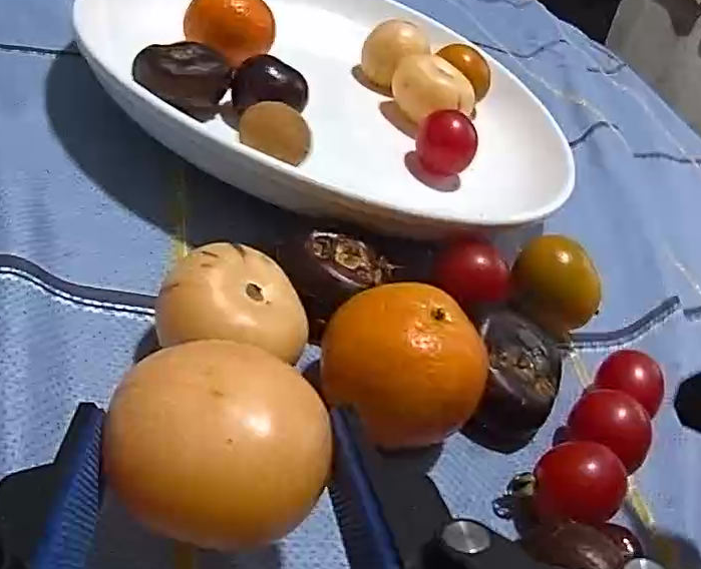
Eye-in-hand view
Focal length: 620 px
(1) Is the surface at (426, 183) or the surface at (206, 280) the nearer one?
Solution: The surface at (206, 280) is the nearer one.
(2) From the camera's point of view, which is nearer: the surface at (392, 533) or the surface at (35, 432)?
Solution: The surface at (392, 533) is in front.
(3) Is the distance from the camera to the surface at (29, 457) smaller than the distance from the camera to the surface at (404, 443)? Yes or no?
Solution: Yes
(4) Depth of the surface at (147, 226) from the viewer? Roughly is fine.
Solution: I'd estimate 20cm.
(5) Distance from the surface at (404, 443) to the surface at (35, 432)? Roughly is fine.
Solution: Estimated: 9cm.
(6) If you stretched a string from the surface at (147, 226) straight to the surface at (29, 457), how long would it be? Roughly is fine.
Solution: ~10cm
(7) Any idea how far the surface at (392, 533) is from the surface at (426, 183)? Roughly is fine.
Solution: Close to 21cm.
